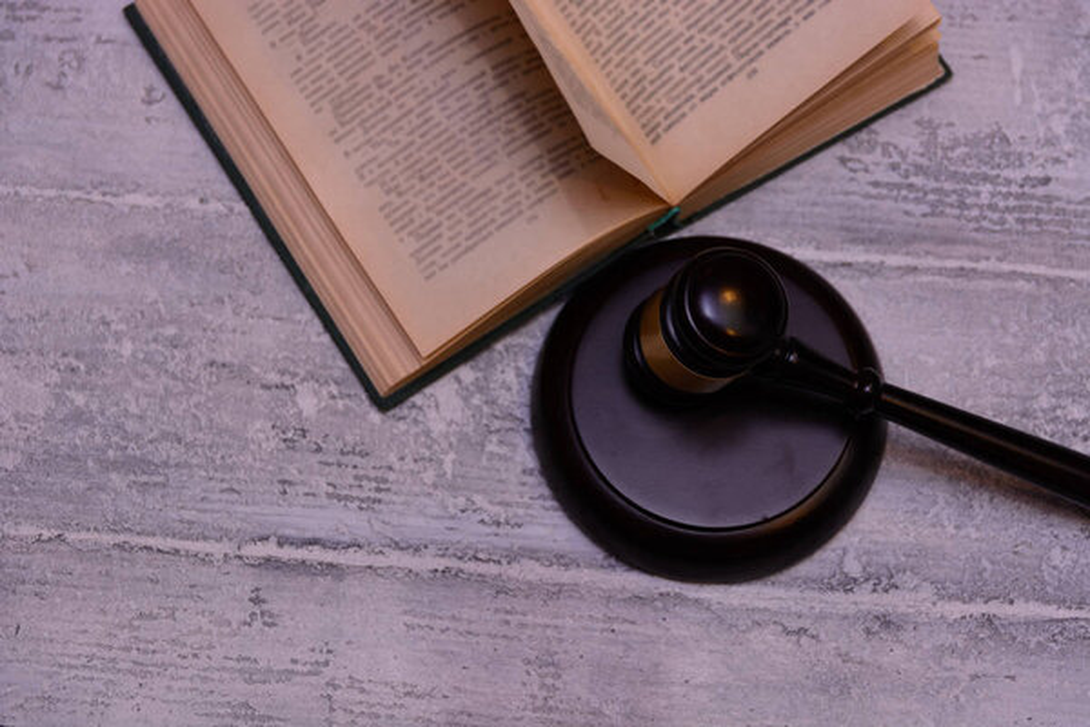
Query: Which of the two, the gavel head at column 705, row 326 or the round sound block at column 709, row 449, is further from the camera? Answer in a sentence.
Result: I'd go with the round sound block.
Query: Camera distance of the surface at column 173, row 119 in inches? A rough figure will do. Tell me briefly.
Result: Roughly 21 inches.
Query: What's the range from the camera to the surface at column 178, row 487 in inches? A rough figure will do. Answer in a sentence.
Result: I'd estimate 20 inches.
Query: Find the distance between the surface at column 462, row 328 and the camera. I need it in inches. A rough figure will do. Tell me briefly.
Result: Approximately 19 inches.
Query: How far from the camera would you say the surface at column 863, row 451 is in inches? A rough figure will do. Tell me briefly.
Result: Approximately 19 inches.
